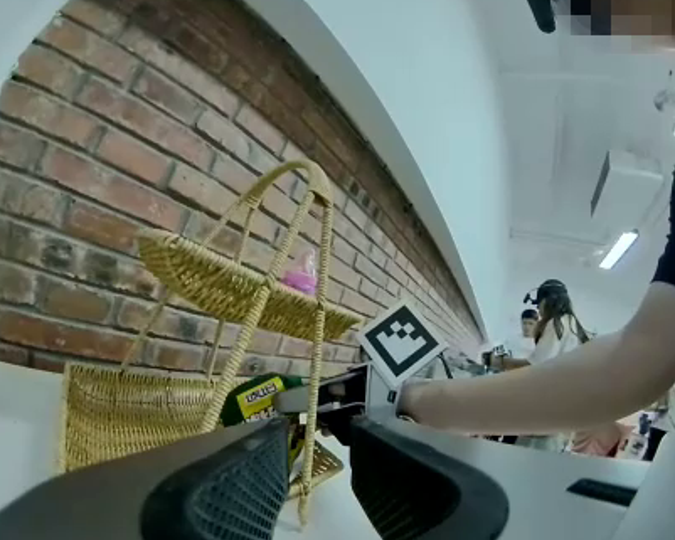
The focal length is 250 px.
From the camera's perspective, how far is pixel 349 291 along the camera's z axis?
78.3cm

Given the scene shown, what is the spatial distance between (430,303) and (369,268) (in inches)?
28.56

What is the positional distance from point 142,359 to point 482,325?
3300mm

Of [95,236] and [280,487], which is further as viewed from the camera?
[95,236]

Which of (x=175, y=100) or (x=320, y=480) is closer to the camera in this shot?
(x=320, y=480)

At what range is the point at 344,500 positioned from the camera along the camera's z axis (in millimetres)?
239

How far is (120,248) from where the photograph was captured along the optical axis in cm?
31.0

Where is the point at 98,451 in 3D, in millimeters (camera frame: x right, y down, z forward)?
(-209, 156, 134)

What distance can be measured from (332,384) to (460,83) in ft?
4.07

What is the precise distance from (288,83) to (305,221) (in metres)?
0.32

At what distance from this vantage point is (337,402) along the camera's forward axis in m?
0.24

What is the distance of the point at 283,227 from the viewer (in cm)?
55.6

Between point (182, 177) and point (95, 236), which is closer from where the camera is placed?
point (95, 236)

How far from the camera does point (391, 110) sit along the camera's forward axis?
1.786 feet

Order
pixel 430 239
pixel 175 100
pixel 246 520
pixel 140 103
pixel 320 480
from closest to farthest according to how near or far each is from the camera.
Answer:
pixel 246 520
pixel 320 480
pixel 140 103
pixel 175 100
pixel 430 239

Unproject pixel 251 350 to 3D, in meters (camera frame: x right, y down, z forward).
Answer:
(-0.192, 0.180, 0.530)

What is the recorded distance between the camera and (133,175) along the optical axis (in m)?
0.31

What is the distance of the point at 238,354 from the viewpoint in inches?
5.52

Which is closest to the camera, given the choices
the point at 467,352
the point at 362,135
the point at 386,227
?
the point at 362,135

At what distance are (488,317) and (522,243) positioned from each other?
4.939 ft

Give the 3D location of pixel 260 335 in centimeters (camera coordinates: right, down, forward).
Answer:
(-17.5, 14.8, 54.5)

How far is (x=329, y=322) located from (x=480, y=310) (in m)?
2.40

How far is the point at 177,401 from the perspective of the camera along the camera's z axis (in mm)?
274
